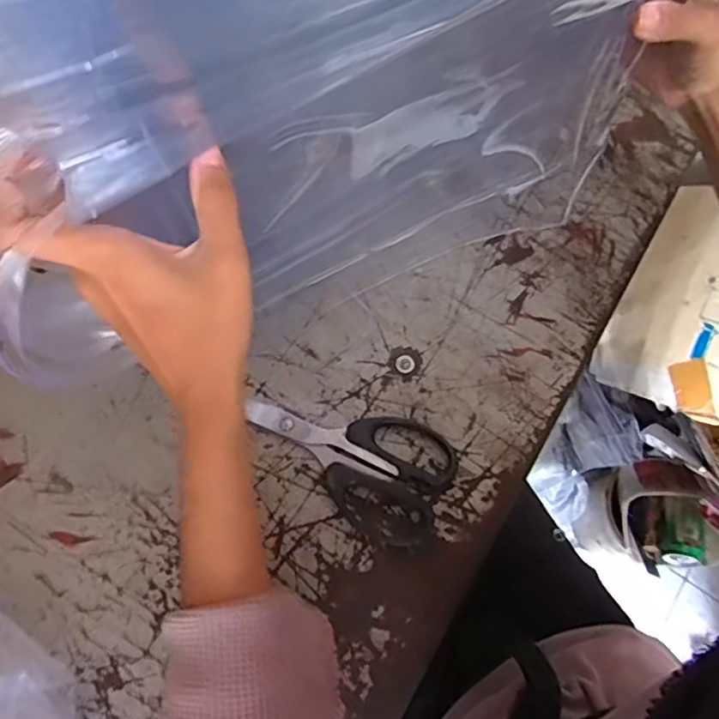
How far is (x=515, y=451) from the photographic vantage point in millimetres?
398

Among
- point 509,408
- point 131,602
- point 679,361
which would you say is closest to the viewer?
point 131,602

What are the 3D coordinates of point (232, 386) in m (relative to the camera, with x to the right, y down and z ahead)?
(-0.056, 0.012, 0.276)

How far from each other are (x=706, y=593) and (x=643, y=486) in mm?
319

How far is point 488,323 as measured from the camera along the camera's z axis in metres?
0.427

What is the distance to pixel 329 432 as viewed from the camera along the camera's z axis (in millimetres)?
392

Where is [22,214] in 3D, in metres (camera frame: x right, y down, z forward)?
(-0.128, -0.055, 0.238)

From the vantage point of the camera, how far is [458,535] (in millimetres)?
378

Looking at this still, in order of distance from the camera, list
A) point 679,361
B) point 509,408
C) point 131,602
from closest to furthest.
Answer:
point 131,602 < point 509,408 < point 679,361

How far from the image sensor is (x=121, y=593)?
0.363 meters

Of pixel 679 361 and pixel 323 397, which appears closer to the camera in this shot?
pixel 323 397

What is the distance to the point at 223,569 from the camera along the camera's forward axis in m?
0.267

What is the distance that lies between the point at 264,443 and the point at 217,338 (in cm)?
14.0

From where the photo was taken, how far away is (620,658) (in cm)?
48.3

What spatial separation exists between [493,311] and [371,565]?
0.616ft

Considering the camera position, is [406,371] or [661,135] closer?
[406,371]

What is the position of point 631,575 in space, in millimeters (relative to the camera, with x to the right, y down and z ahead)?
(501, 398, 1156)

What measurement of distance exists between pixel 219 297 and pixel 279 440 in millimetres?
153

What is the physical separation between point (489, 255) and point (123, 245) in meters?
0.272

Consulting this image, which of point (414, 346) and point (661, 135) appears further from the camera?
point (661, 135)

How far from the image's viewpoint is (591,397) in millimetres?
974

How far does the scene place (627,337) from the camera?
91.0cm

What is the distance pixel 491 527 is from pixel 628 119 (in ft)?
1.106
